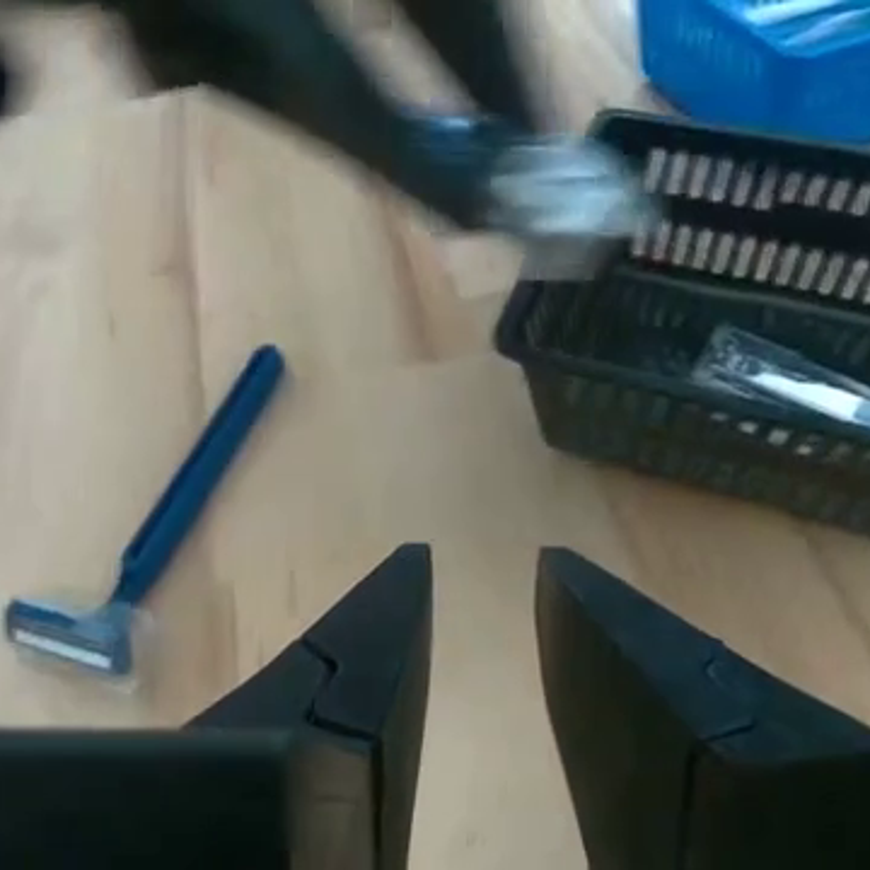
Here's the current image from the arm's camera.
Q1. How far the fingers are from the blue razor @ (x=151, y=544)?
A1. My estimate: 13.9 cm.

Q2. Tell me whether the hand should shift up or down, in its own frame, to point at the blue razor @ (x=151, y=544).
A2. Move the gripper down.

